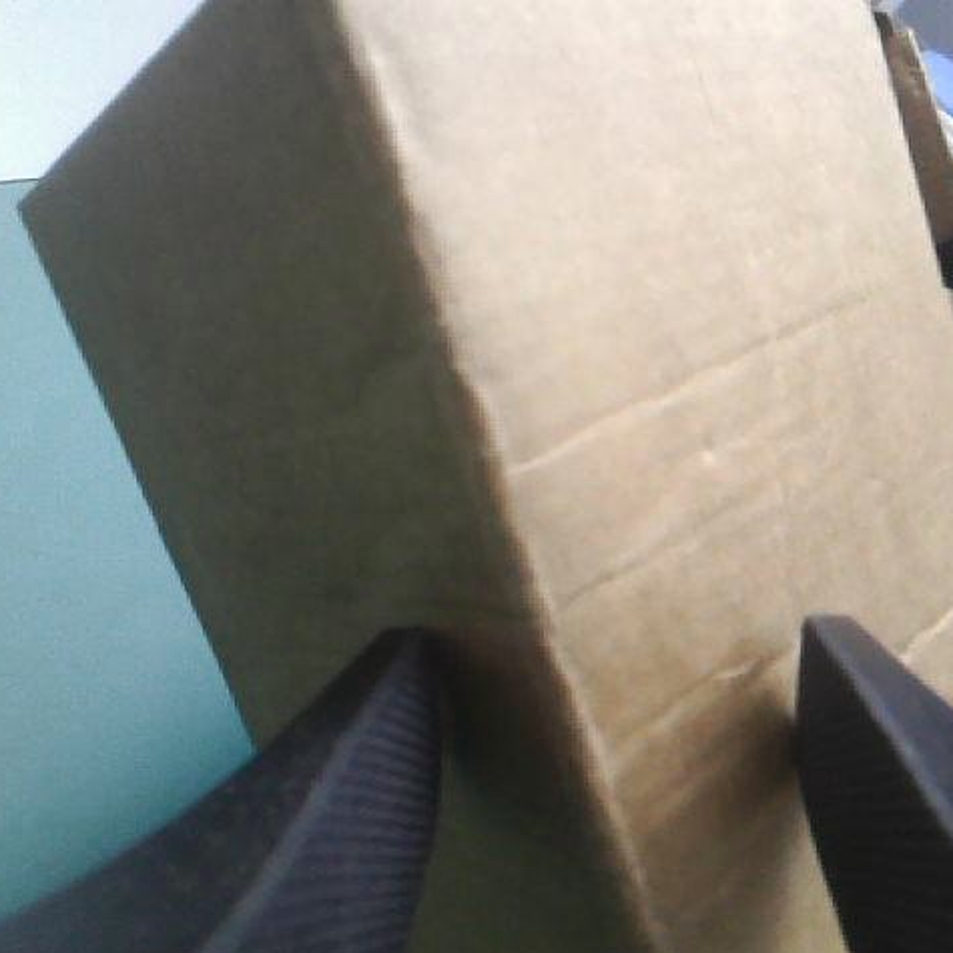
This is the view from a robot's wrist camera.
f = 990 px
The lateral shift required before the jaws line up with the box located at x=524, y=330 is 0.010 m to the left.
